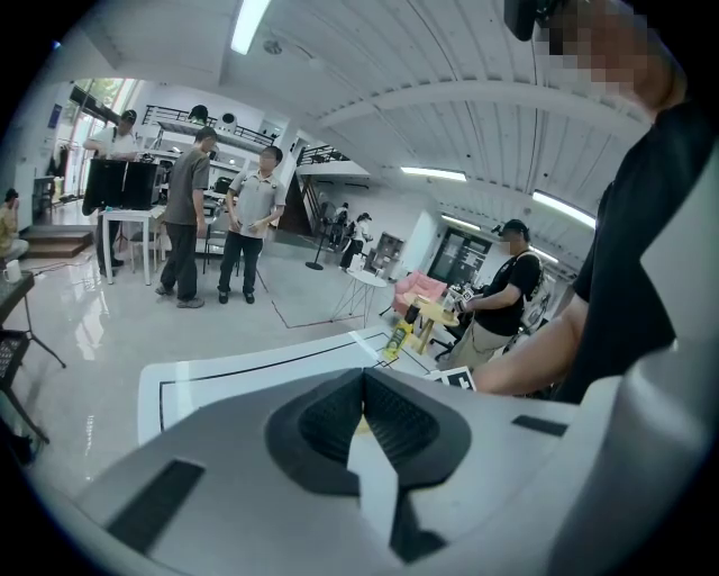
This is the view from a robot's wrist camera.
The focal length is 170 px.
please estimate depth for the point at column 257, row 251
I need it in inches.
62.1 inches.
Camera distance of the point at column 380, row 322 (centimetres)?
246.5 centimetres.
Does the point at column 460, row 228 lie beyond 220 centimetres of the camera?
Yes.
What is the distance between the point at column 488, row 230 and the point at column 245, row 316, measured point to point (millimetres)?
5509 millimetres.
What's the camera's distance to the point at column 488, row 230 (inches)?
152.2 inches.
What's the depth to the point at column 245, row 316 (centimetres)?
150.6 centimetres.
